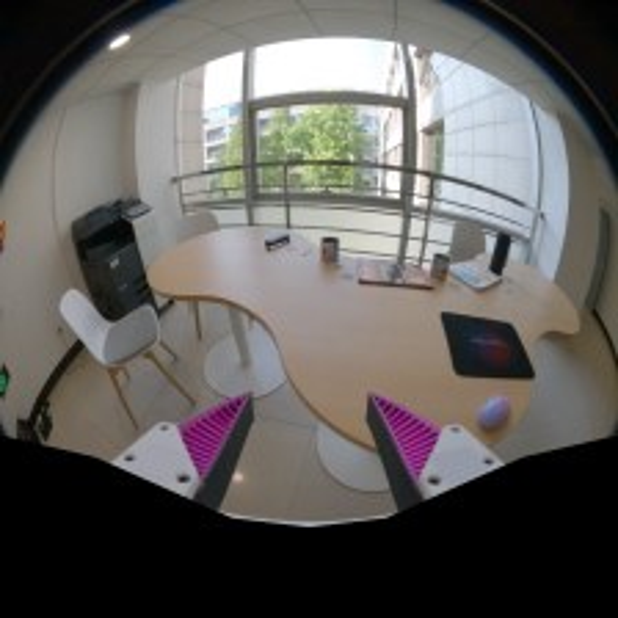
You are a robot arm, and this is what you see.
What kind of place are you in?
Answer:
I am in a bright, office-like room with a large window and white chairs.
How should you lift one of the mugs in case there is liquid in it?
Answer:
Keep it upright and move slowly.
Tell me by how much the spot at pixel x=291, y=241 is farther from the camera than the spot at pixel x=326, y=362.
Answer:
Roughly 0.63 m farther from the camera.
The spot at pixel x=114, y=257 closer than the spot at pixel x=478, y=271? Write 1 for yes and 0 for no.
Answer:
0
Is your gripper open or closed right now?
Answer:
My gripper is open, with its two fingers spread apart.
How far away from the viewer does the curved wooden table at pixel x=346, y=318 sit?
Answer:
Roughly 0.64 m from the viewpoint.
